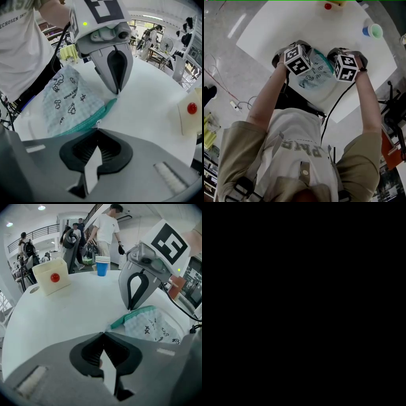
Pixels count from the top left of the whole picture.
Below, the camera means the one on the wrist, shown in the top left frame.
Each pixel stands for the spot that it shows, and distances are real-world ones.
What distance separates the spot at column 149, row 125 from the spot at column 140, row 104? It's about 5.5 cm.
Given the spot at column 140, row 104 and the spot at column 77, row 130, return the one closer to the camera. The spot at column 77, row 130 is the nearer one.
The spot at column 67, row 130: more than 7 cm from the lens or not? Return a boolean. true
